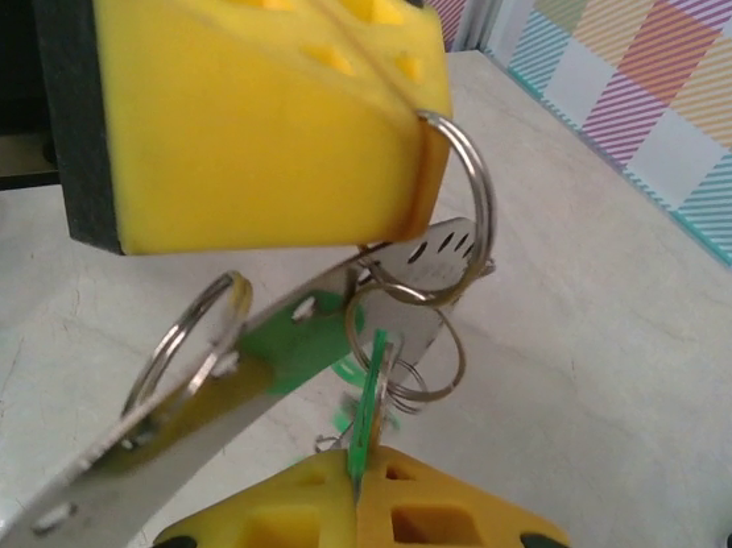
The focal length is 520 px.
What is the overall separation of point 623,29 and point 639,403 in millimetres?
475

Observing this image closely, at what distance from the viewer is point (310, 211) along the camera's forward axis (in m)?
0.060

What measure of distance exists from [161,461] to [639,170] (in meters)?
0.729

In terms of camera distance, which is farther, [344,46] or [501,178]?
[501,178]

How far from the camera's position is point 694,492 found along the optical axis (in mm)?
390

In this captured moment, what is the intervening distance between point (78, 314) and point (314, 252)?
20.5 cm

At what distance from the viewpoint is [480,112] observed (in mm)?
701

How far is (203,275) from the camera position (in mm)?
443

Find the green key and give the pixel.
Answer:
(371, 390)

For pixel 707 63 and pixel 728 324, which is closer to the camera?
pixel 728 324

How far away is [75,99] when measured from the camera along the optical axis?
2.73 inches

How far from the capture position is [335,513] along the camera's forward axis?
2.69 inches

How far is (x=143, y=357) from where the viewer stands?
15.08 inches

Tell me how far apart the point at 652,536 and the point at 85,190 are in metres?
0.422

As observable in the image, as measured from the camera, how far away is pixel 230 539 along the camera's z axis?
6.3 cm

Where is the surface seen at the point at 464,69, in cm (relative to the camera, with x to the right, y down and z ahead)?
(14.6, -30.3, 77.6)

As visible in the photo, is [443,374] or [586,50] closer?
[443,374]

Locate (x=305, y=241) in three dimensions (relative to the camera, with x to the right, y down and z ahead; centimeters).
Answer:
(-0.7, -0.4, 6.2)
